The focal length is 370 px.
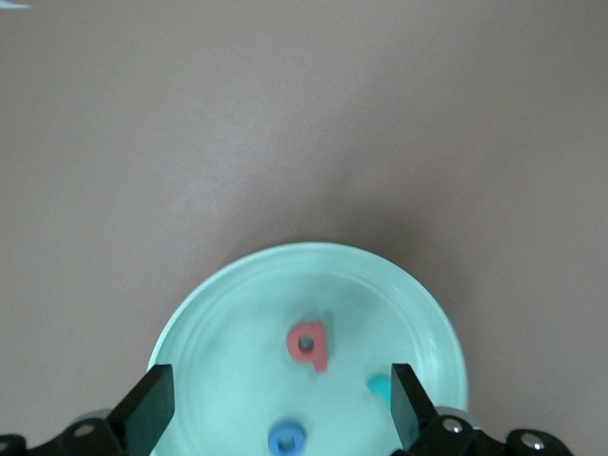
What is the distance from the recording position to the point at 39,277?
9.04 inches

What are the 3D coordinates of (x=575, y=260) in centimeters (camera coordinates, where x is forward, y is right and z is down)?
(26.6, 19.6, 2.1)

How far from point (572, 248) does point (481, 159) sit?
9.6 centimetres

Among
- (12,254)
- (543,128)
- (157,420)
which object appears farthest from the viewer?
(543,128)

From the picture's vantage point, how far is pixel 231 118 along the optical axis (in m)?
0.236

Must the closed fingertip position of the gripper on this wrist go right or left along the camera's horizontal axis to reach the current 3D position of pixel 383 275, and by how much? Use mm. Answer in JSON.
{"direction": "right", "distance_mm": 59}

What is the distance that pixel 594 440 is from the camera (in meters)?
0.275

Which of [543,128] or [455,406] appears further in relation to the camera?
[543,128]

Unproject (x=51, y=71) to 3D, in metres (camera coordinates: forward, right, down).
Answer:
(0.223, -0.156, -0.098)

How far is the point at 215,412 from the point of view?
240 millimetres

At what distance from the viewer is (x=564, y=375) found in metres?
0.270

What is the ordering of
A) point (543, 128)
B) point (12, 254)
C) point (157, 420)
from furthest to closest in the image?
1. point (543, 128)
2. point (12, 254)
3. point (157, 420)

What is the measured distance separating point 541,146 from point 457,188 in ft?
0.225

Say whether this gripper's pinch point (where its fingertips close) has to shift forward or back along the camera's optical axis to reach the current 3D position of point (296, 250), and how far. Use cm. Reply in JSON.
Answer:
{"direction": "forward", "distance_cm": 5.9}

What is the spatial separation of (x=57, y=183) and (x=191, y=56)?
4.55 inches

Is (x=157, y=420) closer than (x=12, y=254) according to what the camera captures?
Yes

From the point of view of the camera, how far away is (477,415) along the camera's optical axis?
10.43 inches

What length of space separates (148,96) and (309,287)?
0.158m

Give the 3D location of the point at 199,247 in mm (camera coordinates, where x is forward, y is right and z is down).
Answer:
(239, -70, 10)

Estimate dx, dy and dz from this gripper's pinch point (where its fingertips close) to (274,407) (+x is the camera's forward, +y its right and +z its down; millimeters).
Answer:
(81, -12, 55)

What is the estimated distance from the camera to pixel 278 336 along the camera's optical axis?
9.54 inches

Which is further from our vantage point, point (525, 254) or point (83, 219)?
point (525, 254)

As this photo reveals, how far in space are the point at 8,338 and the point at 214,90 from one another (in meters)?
0.203

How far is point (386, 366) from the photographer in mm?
249

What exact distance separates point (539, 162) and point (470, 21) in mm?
109

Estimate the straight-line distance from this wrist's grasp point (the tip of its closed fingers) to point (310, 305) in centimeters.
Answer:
8.1

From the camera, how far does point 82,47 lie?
0.735 ft
